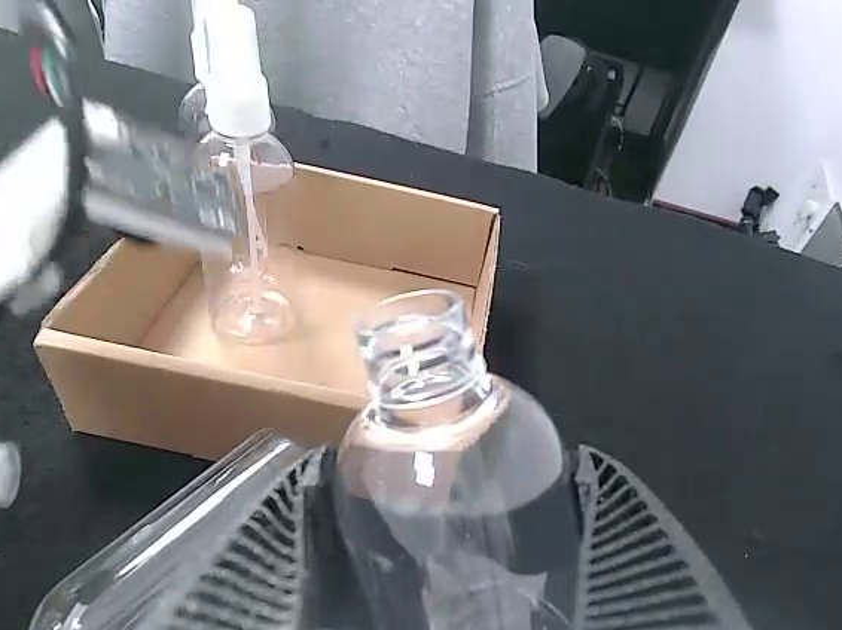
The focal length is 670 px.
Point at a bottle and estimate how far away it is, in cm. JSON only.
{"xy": [250, 311], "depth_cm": 29.1}
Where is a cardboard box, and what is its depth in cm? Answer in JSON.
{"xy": [140, 372], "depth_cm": 22.3}
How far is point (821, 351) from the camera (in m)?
0.355
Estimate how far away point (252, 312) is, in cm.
29.1
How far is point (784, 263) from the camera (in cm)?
40.6
